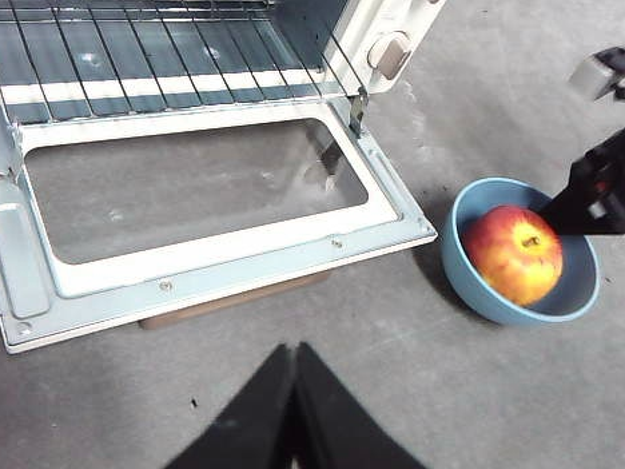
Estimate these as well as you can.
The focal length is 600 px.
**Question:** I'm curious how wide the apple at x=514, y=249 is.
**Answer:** 7.1 cm

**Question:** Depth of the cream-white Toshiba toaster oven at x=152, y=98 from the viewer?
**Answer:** 43.2 cm

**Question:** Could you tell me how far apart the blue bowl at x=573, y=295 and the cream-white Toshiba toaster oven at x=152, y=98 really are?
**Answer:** 34.3 cm

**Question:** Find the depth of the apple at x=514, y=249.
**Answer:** 43.9 cm

